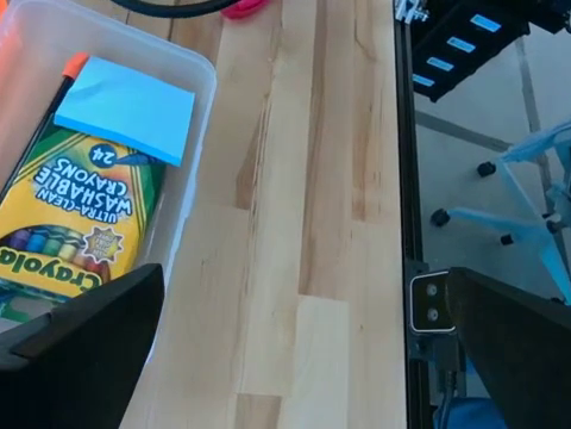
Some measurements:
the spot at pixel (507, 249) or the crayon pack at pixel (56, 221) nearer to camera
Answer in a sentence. That's the crayon pack at pixel (56, 221).
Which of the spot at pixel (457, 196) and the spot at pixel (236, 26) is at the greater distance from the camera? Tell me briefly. The spot at pixel (457, 196), by depth.
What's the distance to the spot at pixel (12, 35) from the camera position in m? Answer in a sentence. It's 0.243 m away.
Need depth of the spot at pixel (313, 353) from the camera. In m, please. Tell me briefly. Around 0.277 m.
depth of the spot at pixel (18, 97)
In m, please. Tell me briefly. Depth: 0.254 m.
